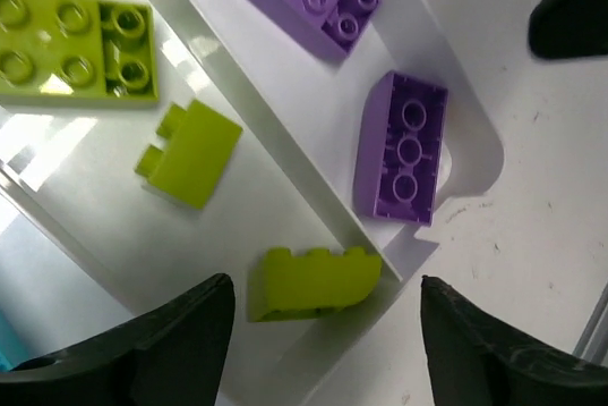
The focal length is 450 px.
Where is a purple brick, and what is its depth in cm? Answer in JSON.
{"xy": [403, 117], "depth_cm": 19.4}
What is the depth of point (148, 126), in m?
0.166
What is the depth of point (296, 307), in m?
0.163
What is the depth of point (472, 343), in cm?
8.8
